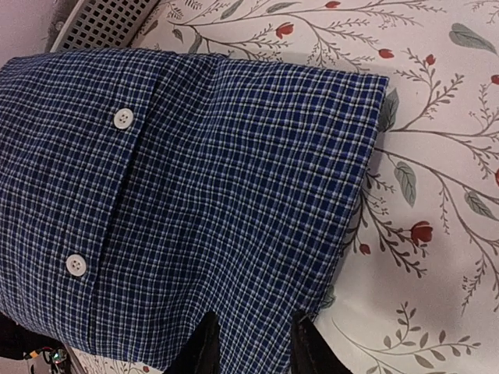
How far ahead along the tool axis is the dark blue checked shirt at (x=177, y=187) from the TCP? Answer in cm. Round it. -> About 8 centimetres.
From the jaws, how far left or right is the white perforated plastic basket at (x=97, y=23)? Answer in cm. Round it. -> Left by 19 centimetres.
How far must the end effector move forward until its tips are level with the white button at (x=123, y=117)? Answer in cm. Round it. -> About 8 centimetres.
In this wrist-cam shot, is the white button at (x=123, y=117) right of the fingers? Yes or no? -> No.
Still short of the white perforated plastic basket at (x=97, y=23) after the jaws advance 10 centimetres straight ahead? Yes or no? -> Yes.
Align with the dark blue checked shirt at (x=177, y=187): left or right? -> Left.
